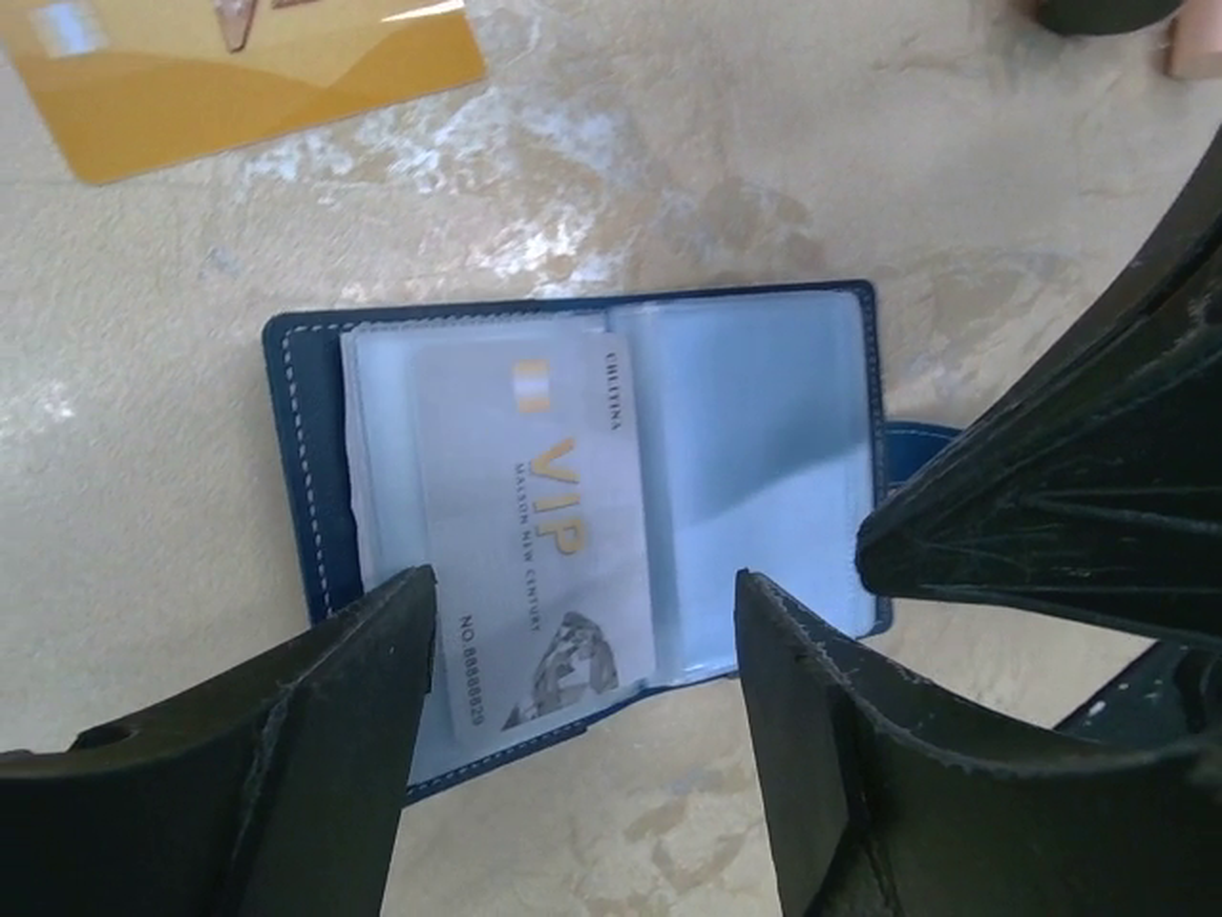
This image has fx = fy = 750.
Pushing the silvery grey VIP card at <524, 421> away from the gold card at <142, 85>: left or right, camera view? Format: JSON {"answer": "right"}
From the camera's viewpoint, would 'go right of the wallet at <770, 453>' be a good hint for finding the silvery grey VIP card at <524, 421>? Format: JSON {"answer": "no"}
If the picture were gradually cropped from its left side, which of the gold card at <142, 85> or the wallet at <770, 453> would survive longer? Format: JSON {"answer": "the wallet"}
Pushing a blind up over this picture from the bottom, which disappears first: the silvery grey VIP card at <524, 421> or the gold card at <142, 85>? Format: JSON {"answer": "the silvery grey VIP card"}
